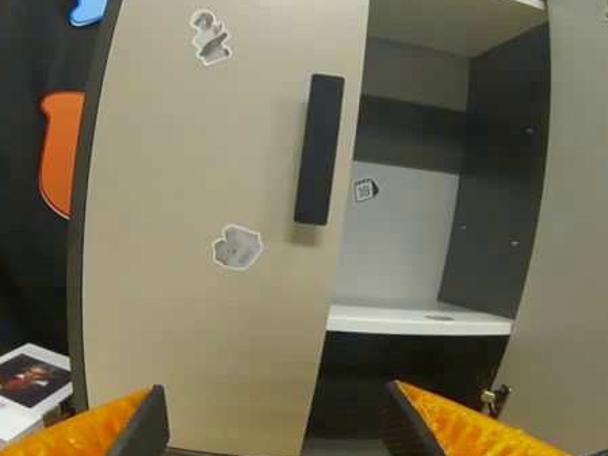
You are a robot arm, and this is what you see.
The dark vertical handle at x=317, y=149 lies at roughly 36.0 centimetres from the camera.
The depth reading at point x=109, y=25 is 34.4 centimetres.
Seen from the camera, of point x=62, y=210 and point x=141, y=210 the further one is point x=62, y=210.
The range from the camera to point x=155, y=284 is 39.4 centimetres.
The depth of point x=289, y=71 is 36.6 centimetres.
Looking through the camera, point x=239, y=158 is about 37.8 centimetres away.
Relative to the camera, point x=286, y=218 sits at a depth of 39.0 centimetres.
